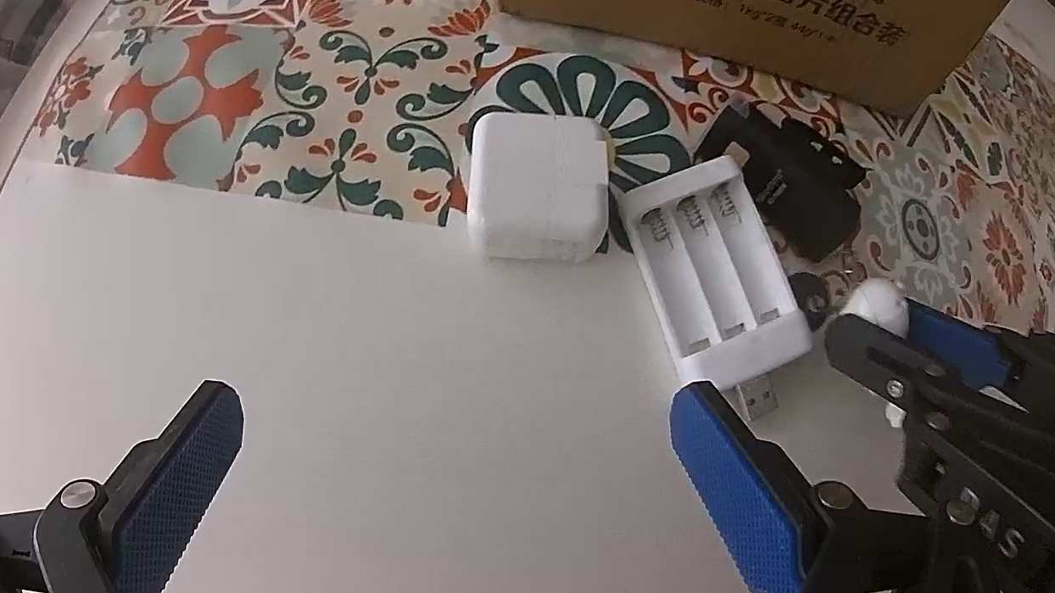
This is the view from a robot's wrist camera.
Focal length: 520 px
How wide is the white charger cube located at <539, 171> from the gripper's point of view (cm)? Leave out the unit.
4.3
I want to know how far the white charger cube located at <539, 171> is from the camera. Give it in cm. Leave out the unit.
16.2
